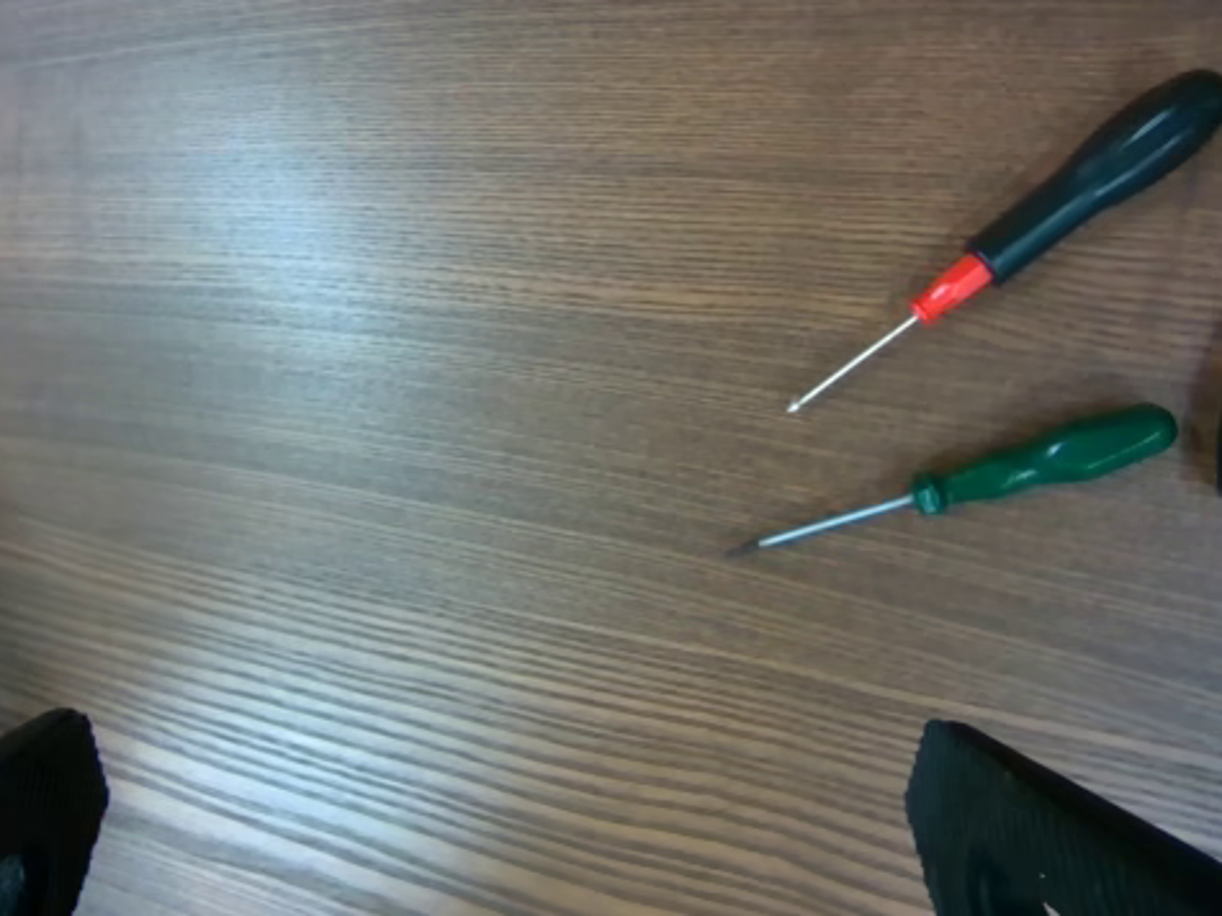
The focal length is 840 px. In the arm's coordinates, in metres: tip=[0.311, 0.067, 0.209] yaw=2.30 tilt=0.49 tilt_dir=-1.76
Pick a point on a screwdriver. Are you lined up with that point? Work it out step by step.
Screwdriver: at (1166, 122)
Spot straight below the gripper: (694, 521)
Offset right in the picture ≈ 0.135 m
Offset up in the picture ≈ 0.124 m
Picture right, in the arm's axes = (cos(yaw), sin(yaw)) = (cos(2.30), sin(2.30)) = (-0.666, 0.746)
Picture up, in the arm's axes = (-sin(yaw), cos(yaw)) = (-0.746, -0.666)
Move = offset right · picture right + offset up · picture up = 0.135 · (-0.666, 0.746) + 0.124 · (-0.746, -0.666) = (-0.182, 0.018) m
Goal = tip + move = (0.311, 0.067) + (-0.182, 0.018) = (0.129, 0.085) m
Distance to move = √((-0.182)² + 0.018²) = 0.183 m
Lined up (within 0.02 m)? 0.183 ≥ 0.02, so no
